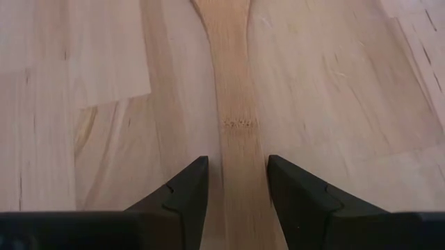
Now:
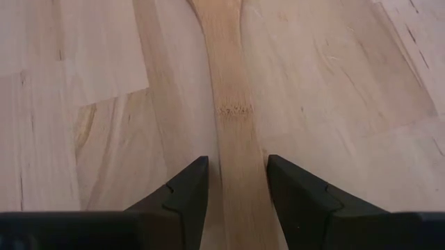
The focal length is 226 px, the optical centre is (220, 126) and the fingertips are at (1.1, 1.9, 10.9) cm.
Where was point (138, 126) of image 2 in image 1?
[137, 132]
